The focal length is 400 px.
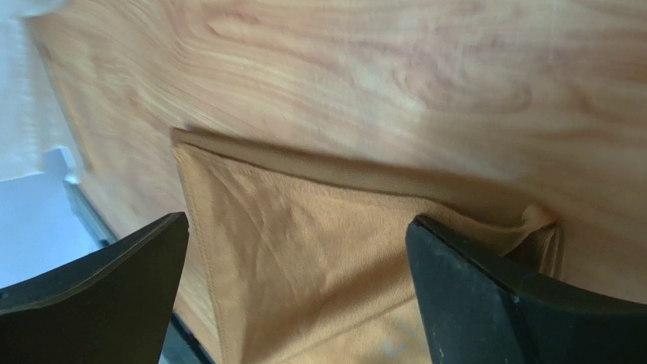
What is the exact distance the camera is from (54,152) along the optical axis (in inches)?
20.83

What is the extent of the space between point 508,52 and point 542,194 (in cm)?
4.2

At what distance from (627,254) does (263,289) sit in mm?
210

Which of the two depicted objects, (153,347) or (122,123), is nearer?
(153,347)

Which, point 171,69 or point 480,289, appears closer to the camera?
point 480,289

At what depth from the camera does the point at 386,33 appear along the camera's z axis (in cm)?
13.9

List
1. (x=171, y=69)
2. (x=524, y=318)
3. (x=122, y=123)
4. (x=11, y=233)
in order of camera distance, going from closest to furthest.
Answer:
(x=524, y=318), (x=171, y=69), (x=122, y=123), (x=11, y=233)

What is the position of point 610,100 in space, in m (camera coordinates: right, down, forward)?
(0.070, -0.020, 0.101)

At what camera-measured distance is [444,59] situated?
5.02 inches

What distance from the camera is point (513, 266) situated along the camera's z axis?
0.097 m

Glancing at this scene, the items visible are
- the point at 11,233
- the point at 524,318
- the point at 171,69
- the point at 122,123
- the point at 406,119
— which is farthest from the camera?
the point at 11,233

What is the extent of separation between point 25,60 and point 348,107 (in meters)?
0.537

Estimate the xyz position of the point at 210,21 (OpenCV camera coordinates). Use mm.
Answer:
(-62, -88, 214)

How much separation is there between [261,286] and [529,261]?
18.7cm

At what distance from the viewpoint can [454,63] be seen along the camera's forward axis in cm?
12.6

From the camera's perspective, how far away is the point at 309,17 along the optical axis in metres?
0.161

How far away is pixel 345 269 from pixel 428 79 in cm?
10.5

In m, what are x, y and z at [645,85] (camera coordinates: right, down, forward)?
(0.073, -0.022, 0.096)

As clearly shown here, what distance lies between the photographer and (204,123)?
0.261m

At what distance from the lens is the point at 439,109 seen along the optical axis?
0.442ft

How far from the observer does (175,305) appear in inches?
18.78

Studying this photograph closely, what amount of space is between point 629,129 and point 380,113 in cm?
7.5

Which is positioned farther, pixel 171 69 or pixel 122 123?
pixel 122 123
